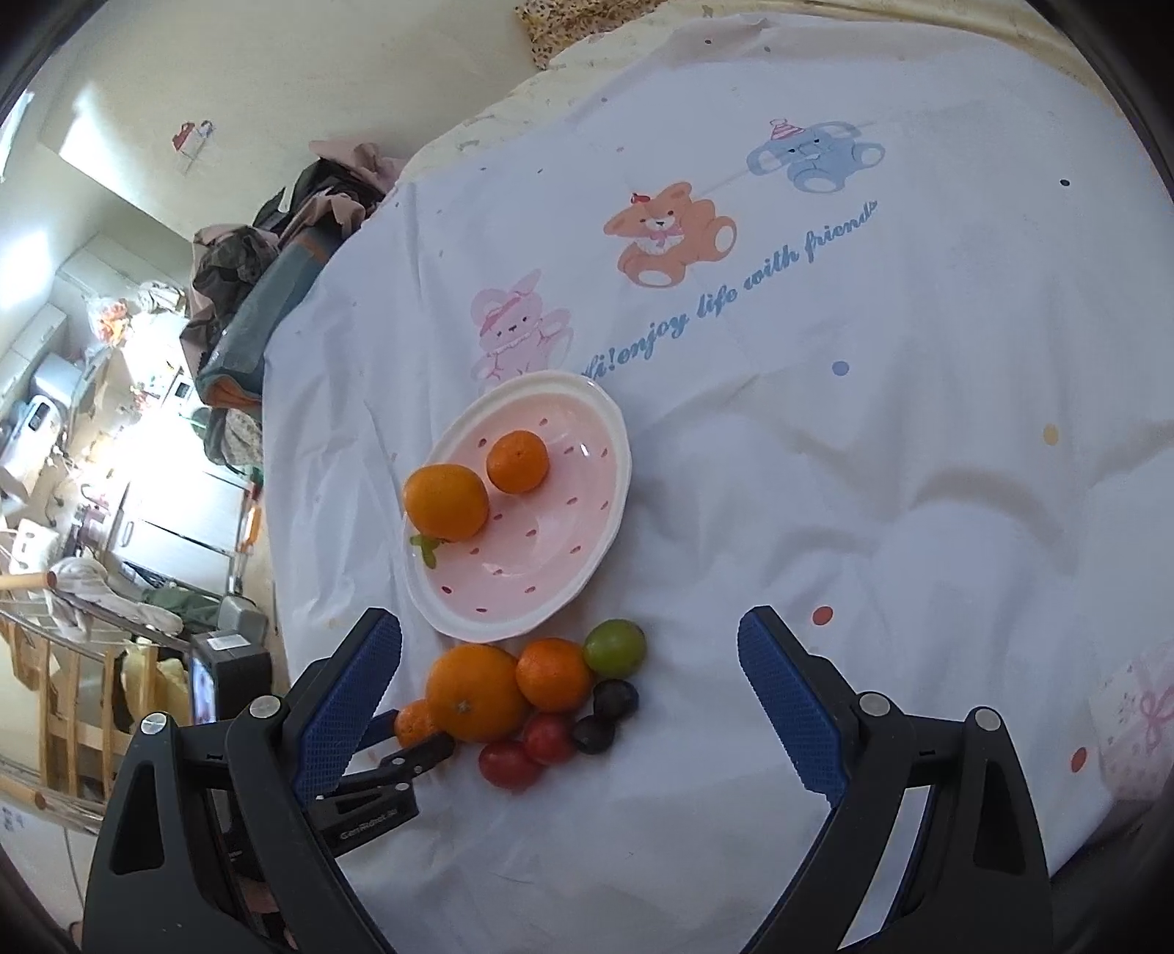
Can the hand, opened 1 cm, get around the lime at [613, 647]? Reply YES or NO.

NO

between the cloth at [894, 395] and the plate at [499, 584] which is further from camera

The plate

